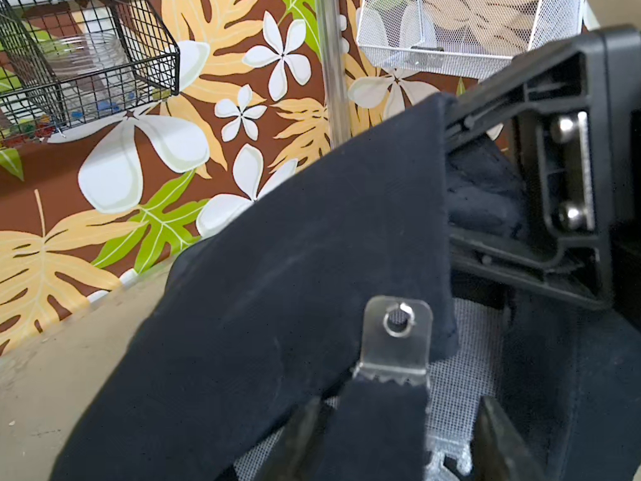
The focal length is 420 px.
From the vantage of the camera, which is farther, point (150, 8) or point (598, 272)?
point (150, 8)

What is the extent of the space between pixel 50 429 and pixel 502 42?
70.8 centimetres

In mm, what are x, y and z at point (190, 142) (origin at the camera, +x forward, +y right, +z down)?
(719, -202, -152)

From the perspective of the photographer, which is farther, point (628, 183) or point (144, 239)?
point (144, 239)

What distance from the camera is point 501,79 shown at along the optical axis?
93 mm

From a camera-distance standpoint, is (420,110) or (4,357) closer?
(420,110)

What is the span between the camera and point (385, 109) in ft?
2.626

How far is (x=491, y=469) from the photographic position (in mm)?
75

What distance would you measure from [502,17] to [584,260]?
1.826 ft

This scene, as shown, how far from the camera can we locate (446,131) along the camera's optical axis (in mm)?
101

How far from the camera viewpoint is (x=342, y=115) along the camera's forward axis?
0.888 m

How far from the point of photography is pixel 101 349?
0.619m

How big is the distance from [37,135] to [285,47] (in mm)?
436

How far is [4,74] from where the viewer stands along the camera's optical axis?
53.5cm

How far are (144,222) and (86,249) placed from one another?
3.20 inches

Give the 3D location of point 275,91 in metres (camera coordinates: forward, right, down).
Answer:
(0.783, -0.078, -0.262)

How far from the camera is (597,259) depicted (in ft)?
0.305
